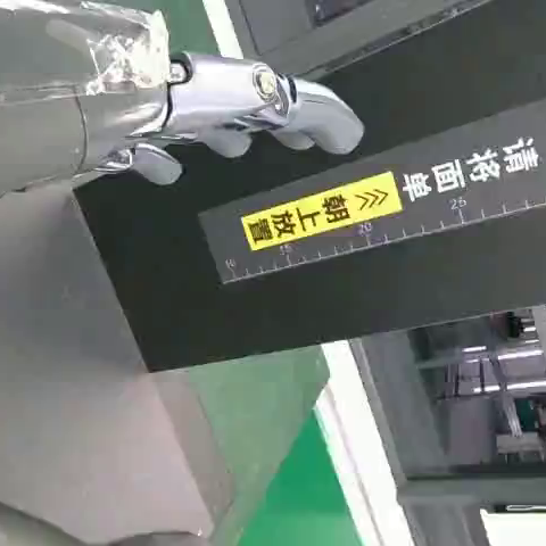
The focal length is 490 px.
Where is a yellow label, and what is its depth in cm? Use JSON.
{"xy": [363, 199], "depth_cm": 26.6}
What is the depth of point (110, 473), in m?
0.32
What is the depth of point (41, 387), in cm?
29.1
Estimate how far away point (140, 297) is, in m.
0.35
